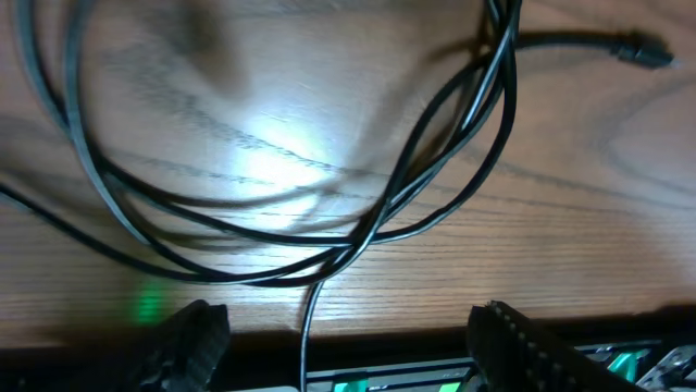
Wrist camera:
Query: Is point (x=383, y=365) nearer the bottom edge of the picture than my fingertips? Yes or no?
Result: yes
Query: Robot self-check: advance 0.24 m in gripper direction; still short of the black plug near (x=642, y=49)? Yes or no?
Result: no
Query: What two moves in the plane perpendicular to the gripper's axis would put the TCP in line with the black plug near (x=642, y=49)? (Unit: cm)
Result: right 12.9 cm; up 6.3 cm
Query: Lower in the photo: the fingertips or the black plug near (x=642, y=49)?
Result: the fingertips
